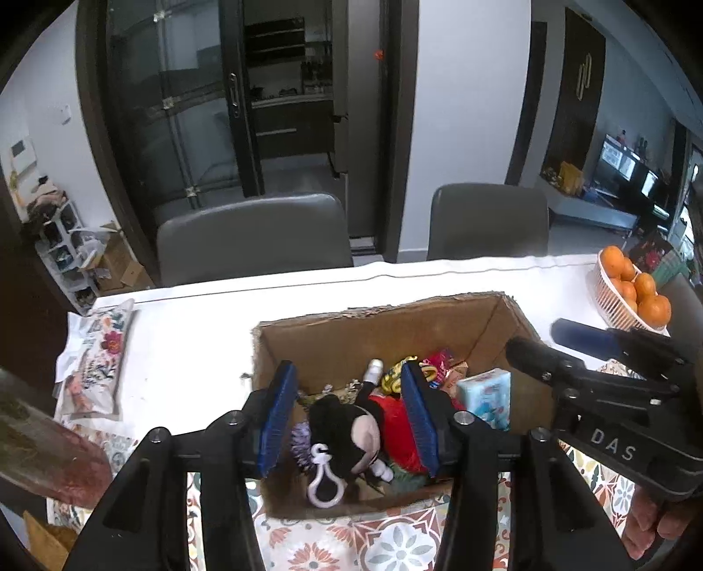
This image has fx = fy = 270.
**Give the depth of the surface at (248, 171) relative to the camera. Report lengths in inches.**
44.7 inches.

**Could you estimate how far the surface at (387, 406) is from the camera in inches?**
9.3 inches.

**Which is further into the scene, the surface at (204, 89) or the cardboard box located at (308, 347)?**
The surface at (204, 89).

